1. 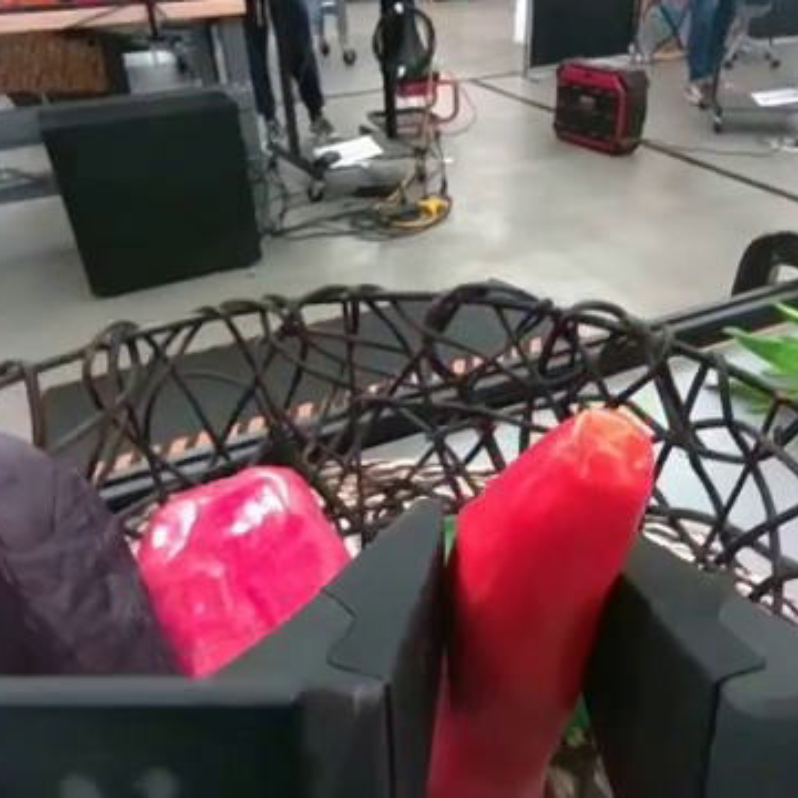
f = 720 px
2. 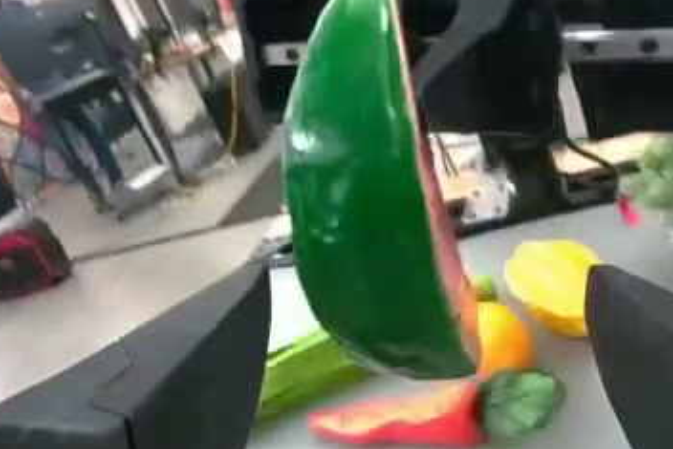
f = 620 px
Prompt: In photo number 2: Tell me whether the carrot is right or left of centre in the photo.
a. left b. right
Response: b. right

